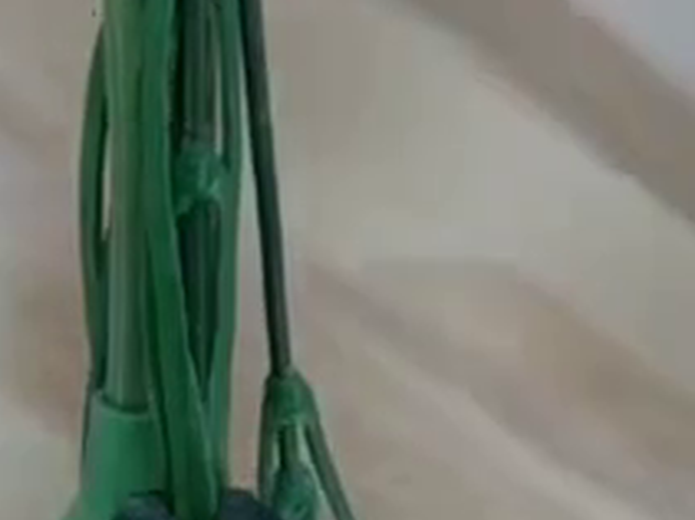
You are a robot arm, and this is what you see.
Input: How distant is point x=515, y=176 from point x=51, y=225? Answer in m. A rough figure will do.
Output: About 0.08 metres apart.
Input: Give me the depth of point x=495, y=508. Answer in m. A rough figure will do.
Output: Looks like 0.22 metres.
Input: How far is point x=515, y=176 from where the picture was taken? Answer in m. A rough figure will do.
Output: That's 0.20 metres.
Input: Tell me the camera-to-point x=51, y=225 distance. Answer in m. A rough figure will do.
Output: Its depth is about 0.17 metres.
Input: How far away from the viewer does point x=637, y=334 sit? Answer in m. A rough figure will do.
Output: 0.21 metres.
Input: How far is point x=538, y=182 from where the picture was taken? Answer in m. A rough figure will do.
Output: Around 0.20 metres.
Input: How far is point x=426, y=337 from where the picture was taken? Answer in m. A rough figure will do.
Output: It's 0.20 metres away.
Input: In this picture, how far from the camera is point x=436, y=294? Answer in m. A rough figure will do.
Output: It's 0.20 metres away.
